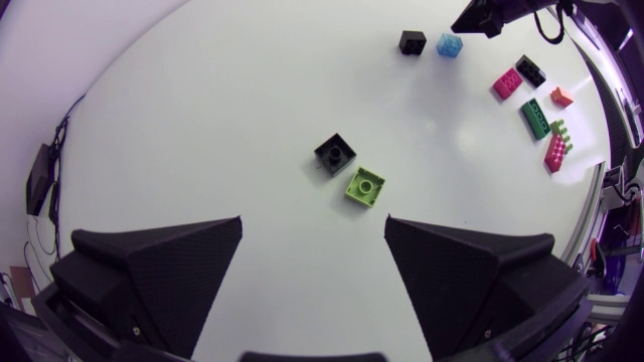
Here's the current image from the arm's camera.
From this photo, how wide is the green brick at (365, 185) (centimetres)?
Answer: 3.3 centimeters.
